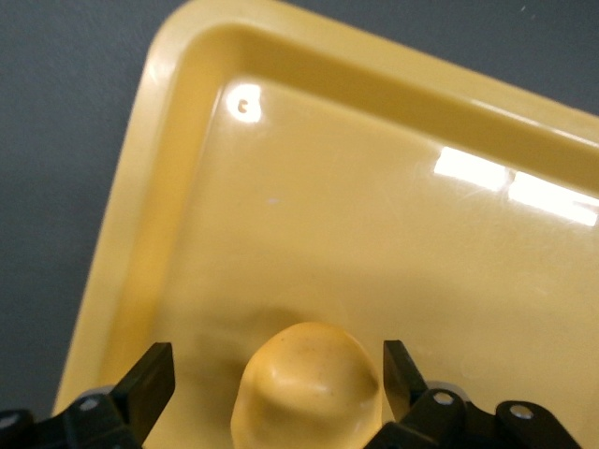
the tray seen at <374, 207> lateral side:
right
